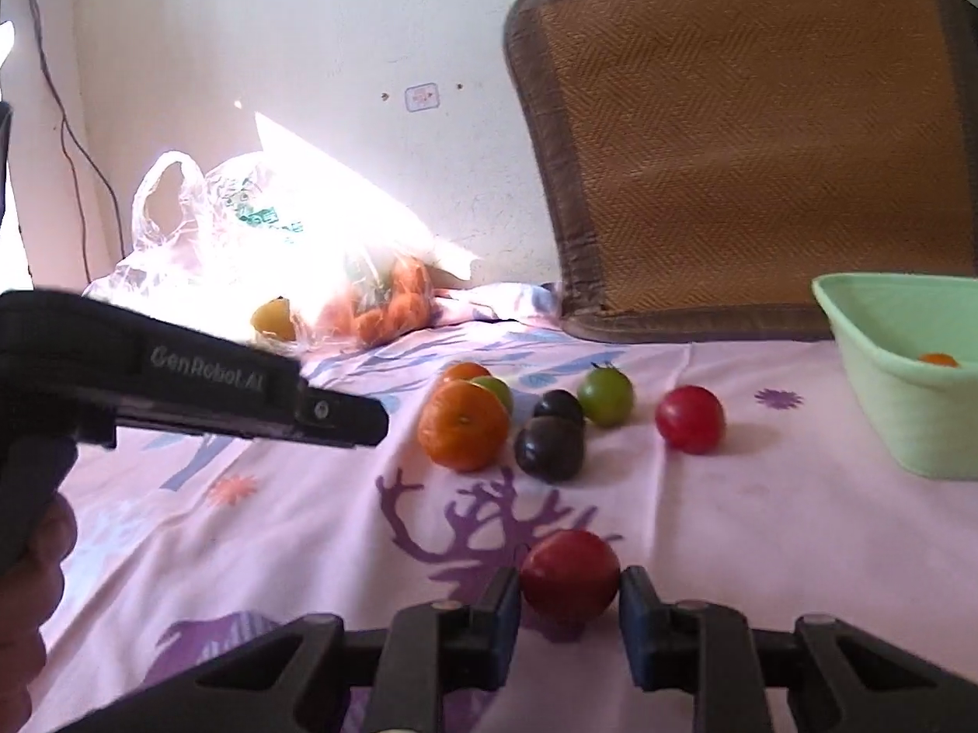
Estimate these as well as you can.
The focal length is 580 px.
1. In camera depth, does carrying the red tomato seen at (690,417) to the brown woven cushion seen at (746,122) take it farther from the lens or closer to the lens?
farther
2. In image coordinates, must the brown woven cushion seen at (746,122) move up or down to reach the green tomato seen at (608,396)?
down
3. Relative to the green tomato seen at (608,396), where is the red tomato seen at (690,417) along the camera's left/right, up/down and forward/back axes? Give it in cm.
right by 3.3 centimetres, down by 1.1 centimetres, back by 3.1 centimetres
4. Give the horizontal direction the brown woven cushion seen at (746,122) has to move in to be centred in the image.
left
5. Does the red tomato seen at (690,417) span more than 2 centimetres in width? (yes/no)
yes
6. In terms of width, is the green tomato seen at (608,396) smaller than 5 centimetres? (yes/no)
yes
